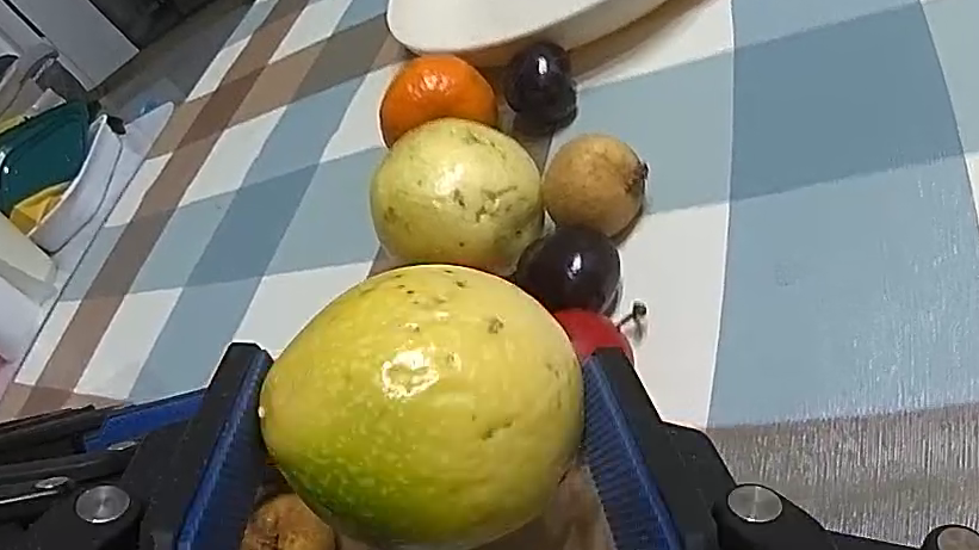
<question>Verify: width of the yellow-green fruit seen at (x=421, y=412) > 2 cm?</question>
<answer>Yes.</answer>
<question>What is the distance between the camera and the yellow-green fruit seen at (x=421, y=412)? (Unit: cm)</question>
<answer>~10.1 cm.</answer>
